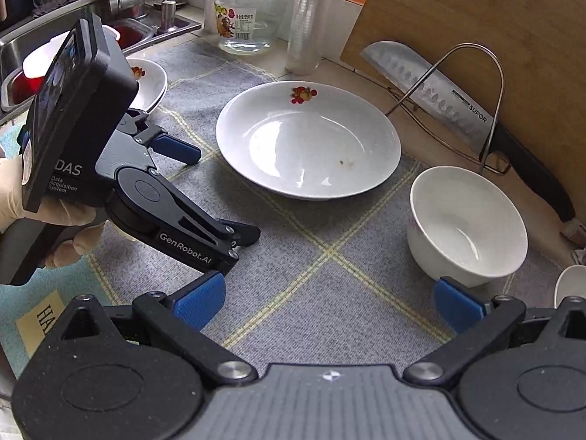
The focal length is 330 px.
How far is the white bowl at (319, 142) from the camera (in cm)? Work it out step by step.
Real span ≈ 17.9 cm
Opposite edges: (216, 127), (400, 154)
Span in pixels = √((400 - 216)² + (154 - 127)²) = 186 px
Distance from the camera = focal length · real span / span in pixels = 330 · 17.9 / 186 = 31.8 cm
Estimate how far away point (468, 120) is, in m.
0.314
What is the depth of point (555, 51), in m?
0.248
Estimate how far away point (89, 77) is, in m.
0.089
